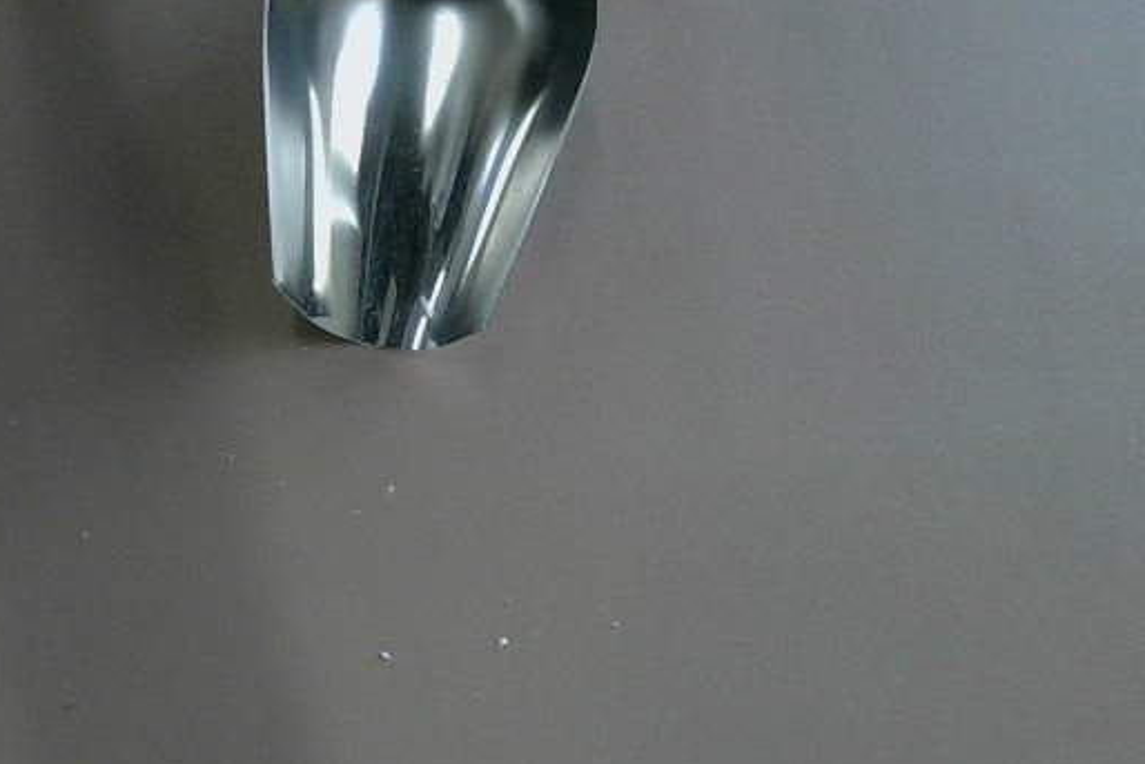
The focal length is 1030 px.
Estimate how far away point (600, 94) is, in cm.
33.7
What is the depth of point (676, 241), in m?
0.339
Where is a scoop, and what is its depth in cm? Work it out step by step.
Location: (422, 110)
Edge pixels: (263, 119), (571, 119)
Size in pixels = 571 - 263 = 308 px
True size ≈ 9.2 cm
Distance = focal length · true size / size in pixels = 1030 · 9.2 / 308 = 30.8 cm
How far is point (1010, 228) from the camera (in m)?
0.341
